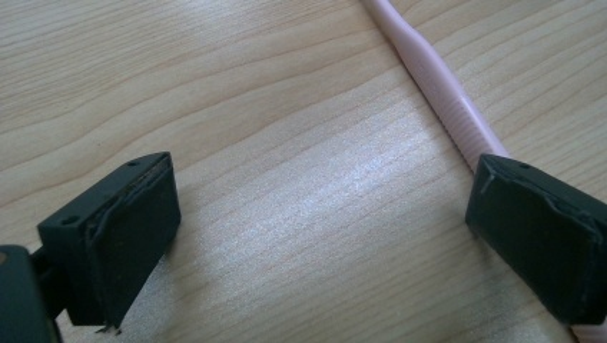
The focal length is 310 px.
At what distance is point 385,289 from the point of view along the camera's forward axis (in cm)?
9.2

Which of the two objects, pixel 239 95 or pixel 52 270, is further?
pixel 239 95

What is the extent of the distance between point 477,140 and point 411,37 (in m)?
0.052

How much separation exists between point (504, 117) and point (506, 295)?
64 mm

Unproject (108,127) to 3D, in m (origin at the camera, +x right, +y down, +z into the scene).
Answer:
(-0.070, -0.016, 0.111)

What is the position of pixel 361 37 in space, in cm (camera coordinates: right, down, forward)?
(2.4, -5.6, 13.0)

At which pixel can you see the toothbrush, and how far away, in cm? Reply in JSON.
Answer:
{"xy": [435, 79], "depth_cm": 11.5}

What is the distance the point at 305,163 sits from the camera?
0.351 ft

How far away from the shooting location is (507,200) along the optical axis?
0.074 meters

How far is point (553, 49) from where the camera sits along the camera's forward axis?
0.131 m

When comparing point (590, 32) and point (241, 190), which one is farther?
point (590, 32)

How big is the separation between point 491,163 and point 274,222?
0.209 feet

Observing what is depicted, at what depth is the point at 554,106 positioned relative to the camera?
12.0 cm

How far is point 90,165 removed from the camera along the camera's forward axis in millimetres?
105

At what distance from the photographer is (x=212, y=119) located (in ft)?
0.371

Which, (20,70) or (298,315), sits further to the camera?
(20,70)

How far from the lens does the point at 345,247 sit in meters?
0.096

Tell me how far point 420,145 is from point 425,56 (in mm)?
36
